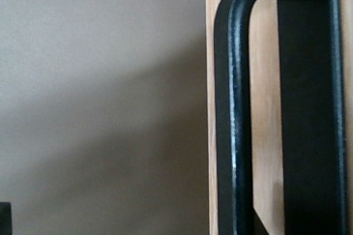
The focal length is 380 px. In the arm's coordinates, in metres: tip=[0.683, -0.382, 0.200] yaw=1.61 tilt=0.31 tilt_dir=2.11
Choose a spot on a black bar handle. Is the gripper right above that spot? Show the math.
Black bar handle: pixel (233, 142)
Spot straight below the gripper: (76, 122)
Error right in the picture ~ 0.023 m
Error up in the picture ~ 0.031 m, after correcting for the viewing angle (in raw pixels, the point is below the landing spot)
Picture right, in the arm's axes = (cos(yaw), sin(yaw)) = (cos(1.61), sin(1.61)) = (-0.039, 0.999)
Picture up, in the arm's axes = (-sin(yaw), cos(yaw)) = (-0.999, -0.039)
Move = error right * picture right + error up * picture up = 0.023 * (-0.039, 0.999) + 0.031 * (-0.999, -0.039) = (-0.032, 0.022) m
Goal = tip + move = (0.683, -0.382) + (-0.032, 0.022) = (0.651, -0.360) m
Length of the move = sqrt((-0.032)**2 + 0.022**2) = 0.039 m
Lined up (within 0.02 m)? 0.039 >= 0.02, so no
